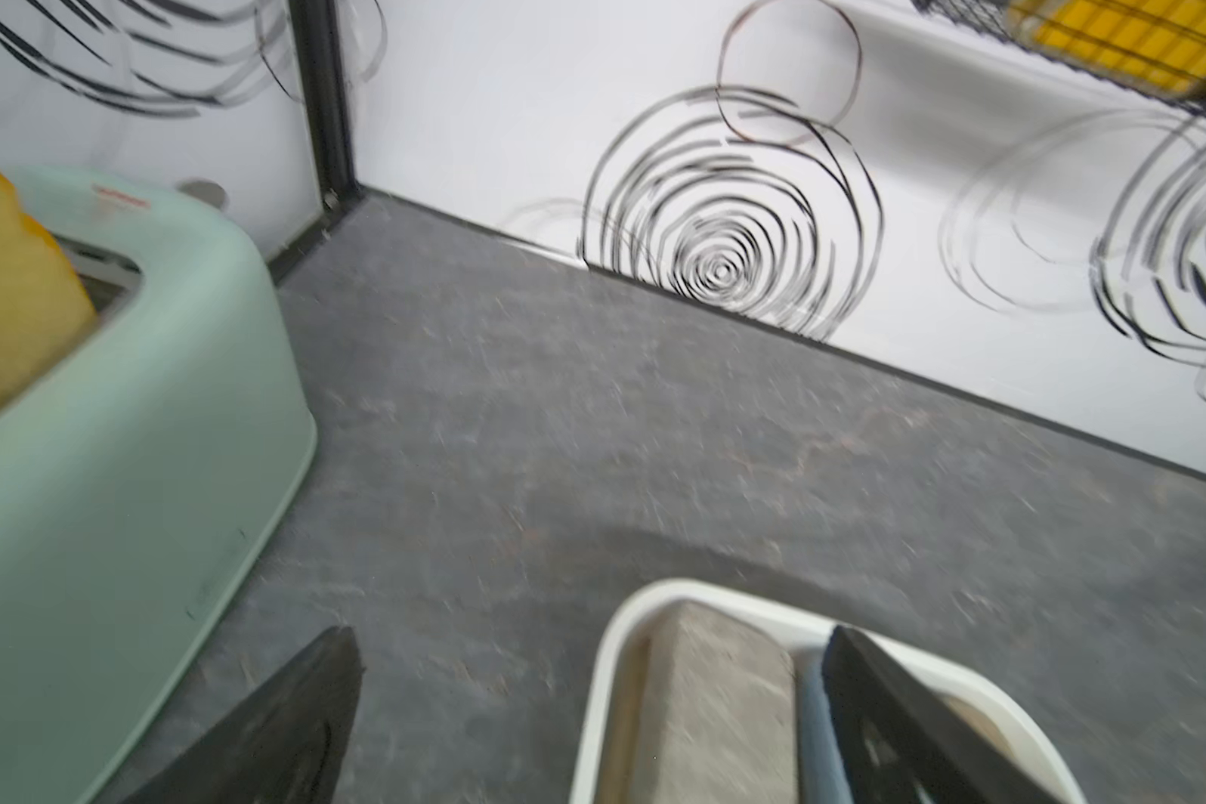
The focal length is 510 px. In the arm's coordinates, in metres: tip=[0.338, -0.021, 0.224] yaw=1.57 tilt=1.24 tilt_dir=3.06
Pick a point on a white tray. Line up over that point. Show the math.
White tray: at (802, 630)
Where the gripper would land: (490, 789)
Error right in the picture ≈ 0.149 m
Error up in the picture ≈ 0.058 m
Picture right, in the arm's axes = (cos(yaw), sin(yaw)) = (cos(1.57), sin(1.57)) = (0.001, 1.000)
Picture up, in the arm's axes = (-sin(yaw), cos(yaw)) = (-1.000, 0.001)
Move = error right × picture right + error up × picture up = 0.149 × (0.001, 1.000) + 0.058 × (-1.000, 0.001) = (-0.058, 0.149) m
Goal = tip + move = (0.338, -0.021) + (-0.058, 0.149) = (0.280, 0.128) m
Distance to move = √((-0.058)² + 0.149²) = 0.160 m
Lined up already (within 0.02 m)? 0.160 ≥ 0.02, so no
